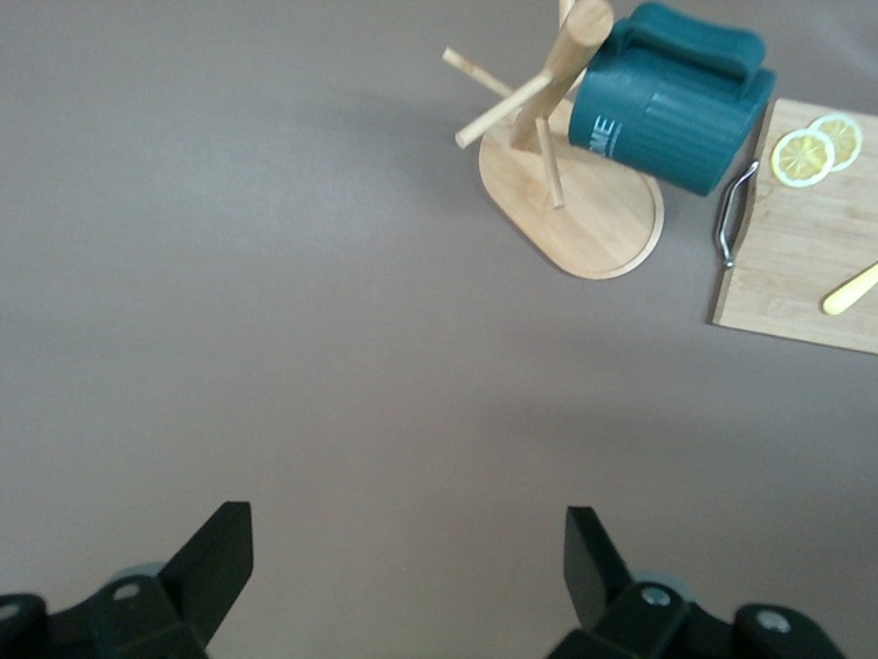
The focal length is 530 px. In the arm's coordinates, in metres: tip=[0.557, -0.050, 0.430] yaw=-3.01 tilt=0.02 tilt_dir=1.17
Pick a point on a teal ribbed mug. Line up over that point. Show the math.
Teal ribbed mug: at (675, 89)
Where the gripper would land: (438, 349)
Gap right in the picture ≈ 0.143 m
Gap up in the picture ≈ 0.184 m
Picture right, in the arm's axes = (cos(yaw), sin(yaw)) = (cos(-3.01), sin(-3.01)) = (-0.991, -0.131)
Picture up, in the arm's axes = (-sin(yaw), cos(yaw)) = (0.131, -0.991)
Move = gap right · picture right + gap up · picture up = 0.143 · (-0.991, -0.131) + 0.184 · (0.131, -0.991) = (-0.118, -0.201) m
Goal = tip + move = (0.557, -0.050) + (-0.118, -0.201) = (0.439, -0.251) m
Distance to move = √((-0.118)² + (-0.201)²) = 0.233 m
Lined up to begin with (within 0.02 m)? 0.233 ≥ 0.02, so no
